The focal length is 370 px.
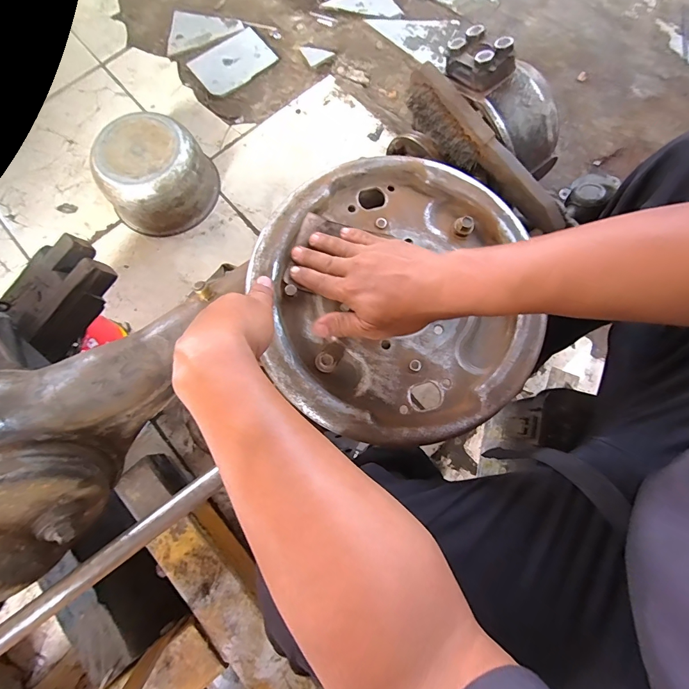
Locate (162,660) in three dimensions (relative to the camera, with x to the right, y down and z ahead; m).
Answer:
(-0.231, 0.402, 0.468)

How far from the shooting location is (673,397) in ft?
1.105

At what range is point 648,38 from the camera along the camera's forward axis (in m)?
0.884

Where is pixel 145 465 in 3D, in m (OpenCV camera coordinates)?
(-0.290, 0.175, 0.535)

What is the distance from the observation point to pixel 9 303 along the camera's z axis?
1.782ft

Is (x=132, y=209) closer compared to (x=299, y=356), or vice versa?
(x=299, y=356)

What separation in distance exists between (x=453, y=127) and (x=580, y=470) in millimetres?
369

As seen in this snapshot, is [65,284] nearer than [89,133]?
Yes

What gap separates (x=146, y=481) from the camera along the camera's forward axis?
1.726 feet

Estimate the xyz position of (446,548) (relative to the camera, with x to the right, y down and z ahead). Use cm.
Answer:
(7.0, 13.9, 25.2)

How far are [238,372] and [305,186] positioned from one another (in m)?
0.248

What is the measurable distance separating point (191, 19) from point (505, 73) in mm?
927

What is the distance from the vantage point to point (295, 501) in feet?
0.635

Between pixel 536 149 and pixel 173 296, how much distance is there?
2.244 ft

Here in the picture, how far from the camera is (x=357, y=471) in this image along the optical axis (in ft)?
0.736

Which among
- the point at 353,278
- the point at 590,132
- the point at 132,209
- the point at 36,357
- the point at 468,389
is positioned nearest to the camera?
the point at 353,278

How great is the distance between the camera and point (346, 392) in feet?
1.195

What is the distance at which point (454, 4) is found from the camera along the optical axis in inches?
36.88

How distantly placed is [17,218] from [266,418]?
94.3 cm

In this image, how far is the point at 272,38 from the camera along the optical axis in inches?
35.89

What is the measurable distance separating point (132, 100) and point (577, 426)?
112.3 cm

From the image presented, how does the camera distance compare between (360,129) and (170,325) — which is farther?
(360,129)

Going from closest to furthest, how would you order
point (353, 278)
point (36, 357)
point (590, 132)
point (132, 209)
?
point (353, 278), point (36, 357), point (132, 209), point (590, 132)
